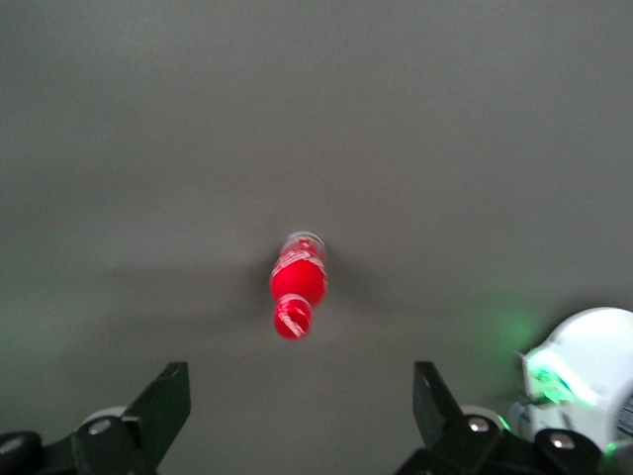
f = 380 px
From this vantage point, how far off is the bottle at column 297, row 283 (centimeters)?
The bottle at column 297, row 283 sits 33.2 centimetres from the camera.
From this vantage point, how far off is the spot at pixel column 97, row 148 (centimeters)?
The spot at pixel column 97, row 148 sits 41.2 centimetres from the camera.
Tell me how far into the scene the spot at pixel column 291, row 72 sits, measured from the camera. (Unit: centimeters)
The distance from the camera to the spot at pixel column 291, row 72 is 39.6 centimetres.
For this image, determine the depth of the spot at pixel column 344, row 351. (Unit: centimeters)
The range from the camera to the spot at pixel column 344, row 351 is 48.0 centimetres.
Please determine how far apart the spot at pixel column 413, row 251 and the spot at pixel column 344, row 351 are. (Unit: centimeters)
The actual distance between the spot at pixel column 413, row 251 and the spot at pixel column 344, row 351 is close to 15.3 centimetres.
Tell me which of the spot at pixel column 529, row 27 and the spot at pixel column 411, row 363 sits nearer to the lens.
Of the spot at pixel column 529, row 27 and the spot at pixel column 411, row 363, the lower depth value goes to the spot at pixel column 529, row 27.
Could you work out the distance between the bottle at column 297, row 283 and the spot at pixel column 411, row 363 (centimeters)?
The bottle at column 297, row 283 and the spot at pixel column 411, row 363 are 23.9 centimetres apart.
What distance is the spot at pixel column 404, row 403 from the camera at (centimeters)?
The camera is separated from the spot at pixel column 404, row 403 by 50.1 centimetres.
